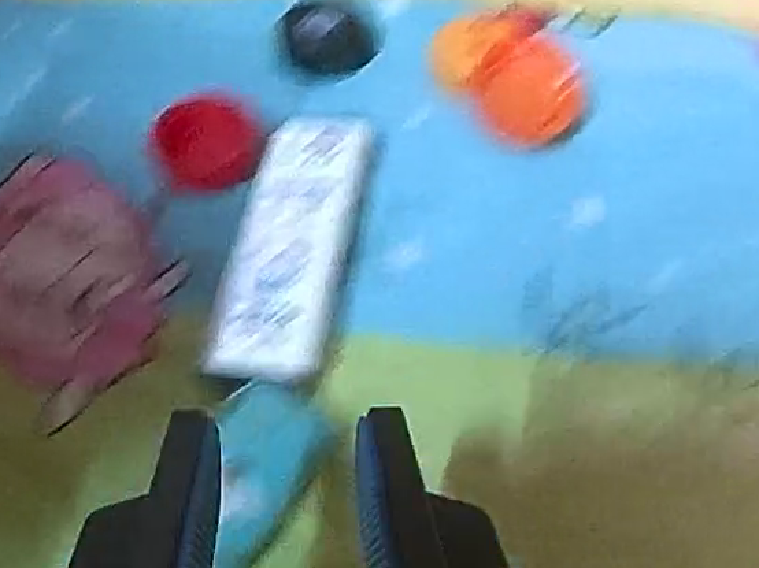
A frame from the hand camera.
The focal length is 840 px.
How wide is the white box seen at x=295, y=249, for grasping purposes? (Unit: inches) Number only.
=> 1.1
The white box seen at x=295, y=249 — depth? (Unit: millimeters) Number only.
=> 202
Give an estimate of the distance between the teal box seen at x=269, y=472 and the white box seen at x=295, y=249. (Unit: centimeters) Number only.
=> 5.8
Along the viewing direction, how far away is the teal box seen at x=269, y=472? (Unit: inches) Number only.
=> 6.5
